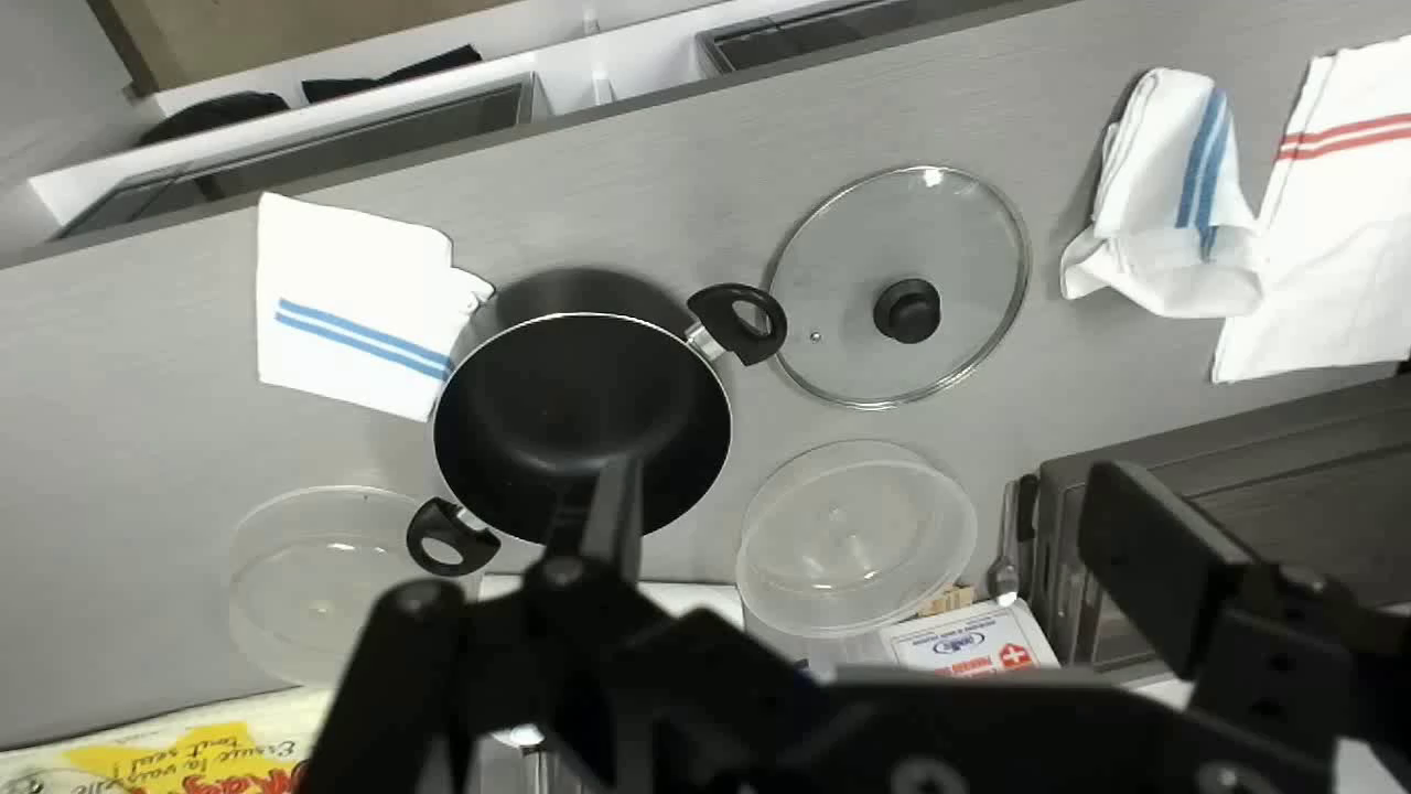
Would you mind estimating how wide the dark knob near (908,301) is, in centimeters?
roughly 5.8 centimeters
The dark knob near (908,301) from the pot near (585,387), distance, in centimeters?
roughly 30.5 centimeters
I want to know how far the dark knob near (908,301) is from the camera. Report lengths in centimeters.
roughly 72.0 centimeters
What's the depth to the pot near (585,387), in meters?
roughly 0.758 meters
